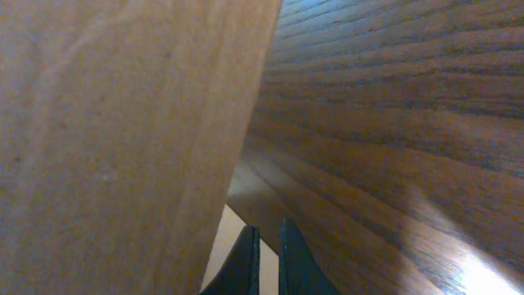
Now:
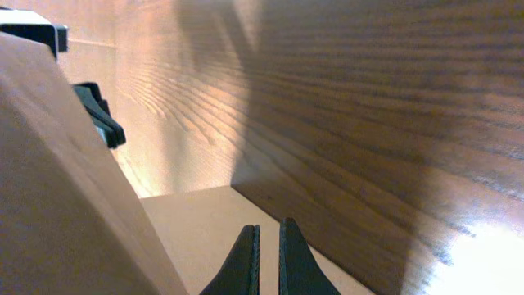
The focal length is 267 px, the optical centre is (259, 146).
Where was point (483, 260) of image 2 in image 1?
[482, 277]
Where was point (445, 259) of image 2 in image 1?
[434, 277]
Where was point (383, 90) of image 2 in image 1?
[345, 65]
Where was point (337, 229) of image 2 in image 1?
[314, 242]
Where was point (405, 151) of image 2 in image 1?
[374, 134]
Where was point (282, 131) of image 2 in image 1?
[258, 133]
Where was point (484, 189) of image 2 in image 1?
[470, 172]
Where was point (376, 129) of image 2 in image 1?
[342, 114]
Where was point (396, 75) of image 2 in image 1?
[355, 44]
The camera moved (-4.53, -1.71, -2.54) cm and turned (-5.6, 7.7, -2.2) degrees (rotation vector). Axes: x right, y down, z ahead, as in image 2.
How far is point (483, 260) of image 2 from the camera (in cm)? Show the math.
Match in image 1: (482, 277)
Lens distortion: small
Corrected for the turn = (482, 277) rotated by (5.6, -7.7, 2.2) degrees = (416, 243)
Shift in x = 416 − 483 = -67 px
Pixels from centre = 416 − 259 = 157 px
Depth = (focal length × move right − pixels from centre × move ahead) / shift = (267 × (-4.53) − 157 × (-2.54)) / (-67) = (-1209.51 − (-398.78)) / (-67) = -810.73 / (-67) = 12.1 cm
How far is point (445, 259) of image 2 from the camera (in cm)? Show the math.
Match in image 1: (434, 277)
Lens distortion: small
Corrected for the turn = (434, 277) rotated by (5.6, -7.7, 2.2) degrees = (377, 243)
Shift in x = 377 − 445 = -68 px
Pixels from centre = 377 − 259 = 118 px
Depth = (focal length × move right − pixels from centre × move ahead) / shift = (267 × (-4.53) − 118 × (-2.54)) / (-68) = (-1209.51 − (-299.72)) / (-68) = -909.79 / (-68) = 13.4 cm
